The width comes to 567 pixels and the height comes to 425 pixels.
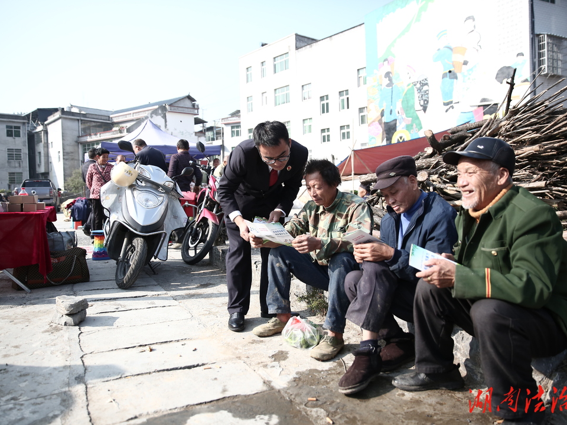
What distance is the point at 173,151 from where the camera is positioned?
13554 mm

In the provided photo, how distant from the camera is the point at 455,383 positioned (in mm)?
2229

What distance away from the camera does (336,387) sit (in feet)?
7.64

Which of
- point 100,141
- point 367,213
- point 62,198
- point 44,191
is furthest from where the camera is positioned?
point 100,141

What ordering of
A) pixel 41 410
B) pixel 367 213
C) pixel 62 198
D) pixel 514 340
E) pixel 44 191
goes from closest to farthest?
pixel 514 340, pixel 41 410, pixel 367 213, pixel 44 191, pixel 62 198

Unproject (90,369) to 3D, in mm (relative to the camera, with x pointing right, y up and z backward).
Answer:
(-1165, -948, -2550)

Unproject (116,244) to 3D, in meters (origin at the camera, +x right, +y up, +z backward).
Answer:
(-1.92, -0.36, -4.86)

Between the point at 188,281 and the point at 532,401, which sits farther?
the point at 188,281

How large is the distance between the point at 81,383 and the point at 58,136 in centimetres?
4874

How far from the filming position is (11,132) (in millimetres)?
44812

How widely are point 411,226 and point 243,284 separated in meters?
1.52

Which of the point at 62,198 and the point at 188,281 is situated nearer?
the point at 188,281

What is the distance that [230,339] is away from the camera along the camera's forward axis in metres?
3.11

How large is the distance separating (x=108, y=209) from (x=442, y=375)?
4.08 meters

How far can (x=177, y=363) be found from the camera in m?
2.63

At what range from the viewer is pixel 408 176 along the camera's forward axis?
2.55 m

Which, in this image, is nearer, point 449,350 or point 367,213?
point 449,350

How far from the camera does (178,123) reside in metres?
45.7

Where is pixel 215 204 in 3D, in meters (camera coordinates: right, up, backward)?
(-0.99, 0.12, -6.17)

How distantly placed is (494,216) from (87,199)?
28.5 ft

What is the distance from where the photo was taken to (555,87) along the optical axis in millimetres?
17557

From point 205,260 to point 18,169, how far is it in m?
48.0

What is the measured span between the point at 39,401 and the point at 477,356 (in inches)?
91.5
